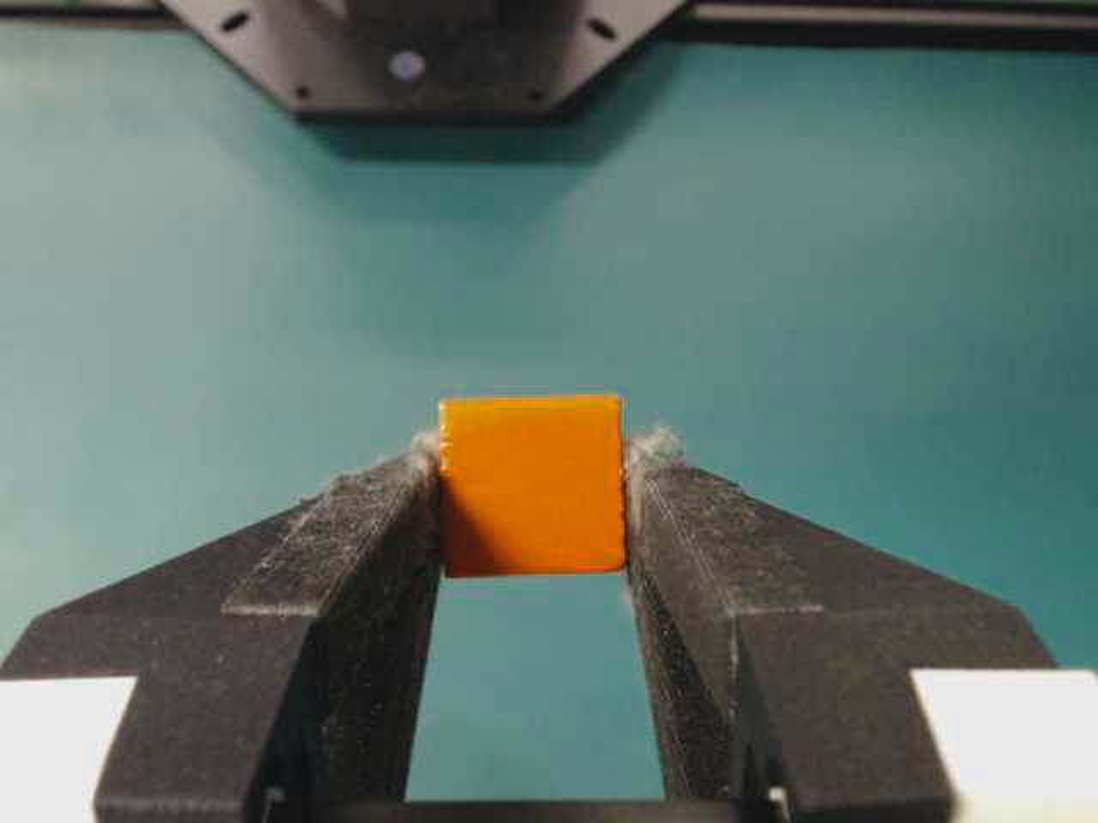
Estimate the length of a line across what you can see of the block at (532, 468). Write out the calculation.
Actual size ≈ 2.5 cm
Edges: (531, 397), (534, 575)
Apparent size = √((534 - 531)² + (575 - 397)²) = 178 px
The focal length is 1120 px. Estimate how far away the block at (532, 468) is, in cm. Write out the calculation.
Depth = focal length × actual size / apparent size = 1120 × 2.5 / 178 = 15.7 cm
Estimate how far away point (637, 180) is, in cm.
38.1
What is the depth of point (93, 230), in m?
0.360
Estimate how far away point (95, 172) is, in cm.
36.9
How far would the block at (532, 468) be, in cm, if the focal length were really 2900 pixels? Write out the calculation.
Depth = focal length × actual size / apparent size = 2900 × 2.5 / 178 = 40.7 cm
